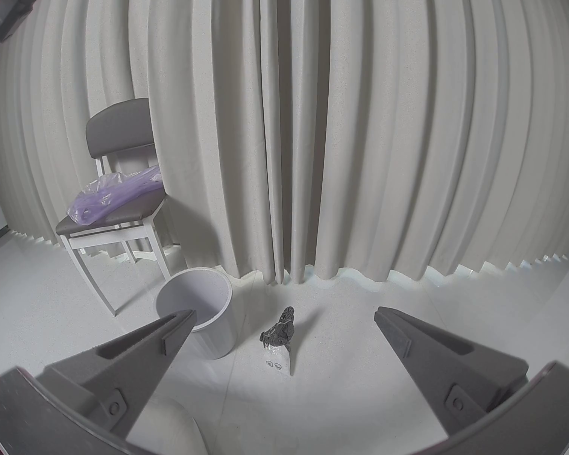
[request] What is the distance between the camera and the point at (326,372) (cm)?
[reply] 51.7 centimeters or so.
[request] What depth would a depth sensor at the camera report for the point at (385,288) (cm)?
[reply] It's about 80.1 centimeters away.
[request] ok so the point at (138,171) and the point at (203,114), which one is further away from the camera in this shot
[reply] It would be the point at (138,171).
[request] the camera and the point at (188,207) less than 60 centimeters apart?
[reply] No
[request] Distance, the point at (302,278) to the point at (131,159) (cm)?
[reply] It comes to 95.6 centimeters.
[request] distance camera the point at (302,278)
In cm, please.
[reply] The point at (302,278) sits about 82.1 centimeters away.
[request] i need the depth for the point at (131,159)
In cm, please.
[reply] The depth is 72.6 centimeters.
